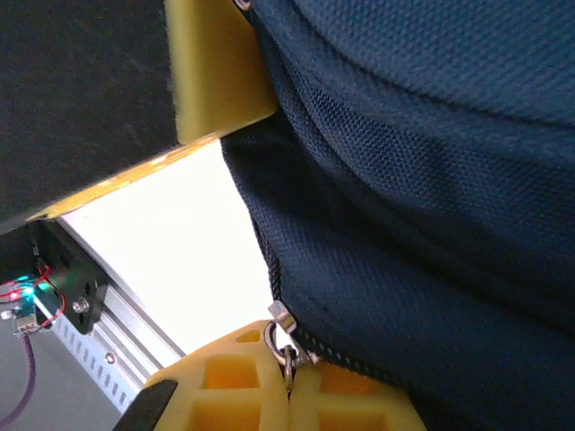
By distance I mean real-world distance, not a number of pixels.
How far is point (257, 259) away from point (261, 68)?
0.420 ft

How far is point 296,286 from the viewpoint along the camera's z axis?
0.215 feet

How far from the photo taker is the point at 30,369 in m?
0.388

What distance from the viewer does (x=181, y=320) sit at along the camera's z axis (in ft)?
0.790

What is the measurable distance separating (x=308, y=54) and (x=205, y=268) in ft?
0.582

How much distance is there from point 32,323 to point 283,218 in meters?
0.352

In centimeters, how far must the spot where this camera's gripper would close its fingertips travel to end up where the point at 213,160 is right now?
12.9

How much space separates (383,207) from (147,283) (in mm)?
226

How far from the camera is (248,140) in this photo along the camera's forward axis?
8.3cm

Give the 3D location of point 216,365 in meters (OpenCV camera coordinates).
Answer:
(-0.014, 0.030, 0.071)

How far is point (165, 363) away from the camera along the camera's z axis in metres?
0.260

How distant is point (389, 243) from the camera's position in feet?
0.215

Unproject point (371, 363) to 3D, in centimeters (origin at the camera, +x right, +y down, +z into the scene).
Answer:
(1.5, 2.6, 6.1)

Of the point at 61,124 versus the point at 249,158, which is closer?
the point at 61,124

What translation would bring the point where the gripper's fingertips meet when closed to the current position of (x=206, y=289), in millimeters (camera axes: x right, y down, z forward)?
(-51, 13, 128)

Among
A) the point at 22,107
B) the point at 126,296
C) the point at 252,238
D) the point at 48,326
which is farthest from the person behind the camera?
the point at 48,326

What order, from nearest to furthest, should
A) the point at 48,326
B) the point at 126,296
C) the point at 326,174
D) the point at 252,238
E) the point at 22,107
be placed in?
the point at 22,107, the point at 326,174, the point at 252,238, the point at 126,296, the point at 48,326

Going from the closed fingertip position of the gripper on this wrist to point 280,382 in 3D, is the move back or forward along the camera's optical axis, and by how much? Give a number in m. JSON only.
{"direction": "back", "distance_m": 0.029}

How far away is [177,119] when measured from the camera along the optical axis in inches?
2.38

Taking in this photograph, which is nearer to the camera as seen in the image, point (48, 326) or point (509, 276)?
point (509, 276)

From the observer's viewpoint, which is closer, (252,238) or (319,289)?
(319,289)

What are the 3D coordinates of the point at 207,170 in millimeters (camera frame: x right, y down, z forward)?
(-45, -26, 201)

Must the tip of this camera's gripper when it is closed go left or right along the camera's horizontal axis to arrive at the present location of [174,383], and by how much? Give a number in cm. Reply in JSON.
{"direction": "left", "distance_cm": 2.1}

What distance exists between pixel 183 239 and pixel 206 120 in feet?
0.560

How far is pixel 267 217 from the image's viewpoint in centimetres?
7.0

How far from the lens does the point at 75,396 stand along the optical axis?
0.351 metres
